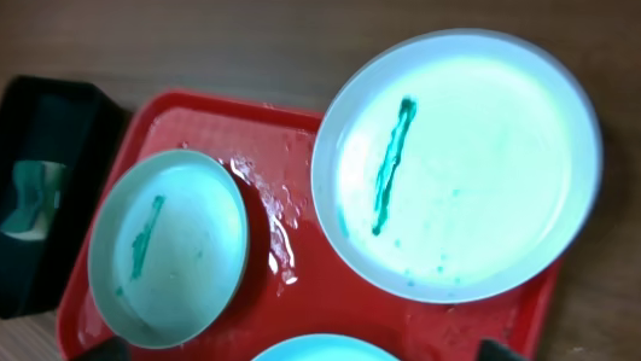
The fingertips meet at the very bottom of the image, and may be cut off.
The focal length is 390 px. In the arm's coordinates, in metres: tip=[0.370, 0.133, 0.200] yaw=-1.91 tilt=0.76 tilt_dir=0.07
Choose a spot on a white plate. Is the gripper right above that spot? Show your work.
White plate: pixel (462, 166)
Where the gripper would land: (404, 327)
Error right in the picture ≈ 0.050 m
Error up in the picture ≈ 0.112 m
Picture right, in the arm's axes = (cos(yaw), sin(yaw)) = (cos(-1.91), sin(-1.91)) = (-0.333, -0.943)
Picture up, in the arm's axes = (-sin(yaw), cos(yaw)) = (0.943, -0.333)
Move = error right × picture right + error up × picture up = 0.050 × (-0.333, -0.943) + 0.112 × (0.943, -0.333) = (0.089, -0.084) m
Goal = tip + move = (0.370, 0.133) + (0.089, -0.084) = (0.459, 0.049) m
Length of the move = √(0.089² + (-0.084)²) = 0.122 m
Lined up (within 0.02 m)? 0.122 ≥ 0.02, so no
